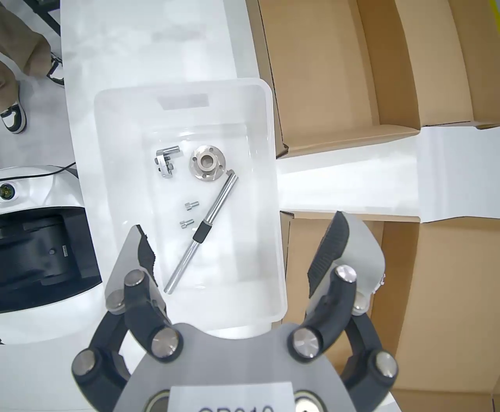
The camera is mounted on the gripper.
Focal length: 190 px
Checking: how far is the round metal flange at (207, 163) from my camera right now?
about 304 mm
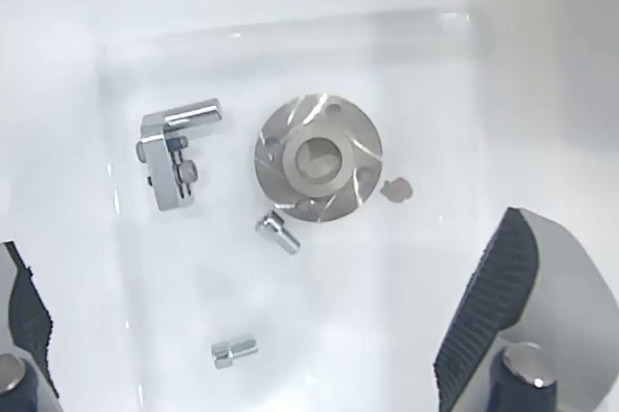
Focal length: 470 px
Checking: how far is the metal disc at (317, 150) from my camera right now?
about 206 mm
